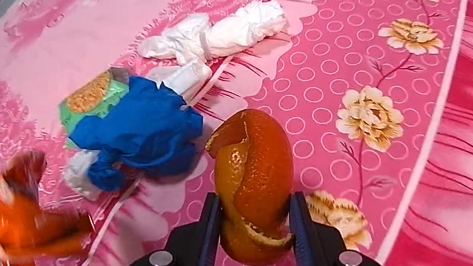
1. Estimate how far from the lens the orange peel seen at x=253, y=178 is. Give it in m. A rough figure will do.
~0.11 m
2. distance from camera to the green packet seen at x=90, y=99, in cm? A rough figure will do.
~23 cm
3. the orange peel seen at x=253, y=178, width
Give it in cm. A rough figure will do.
~3 cm
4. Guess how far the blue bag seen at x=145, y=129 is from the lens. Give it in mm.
~197 mm
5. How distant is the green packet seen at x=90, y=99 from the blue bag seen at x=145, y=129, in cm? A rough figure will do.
~8 cm
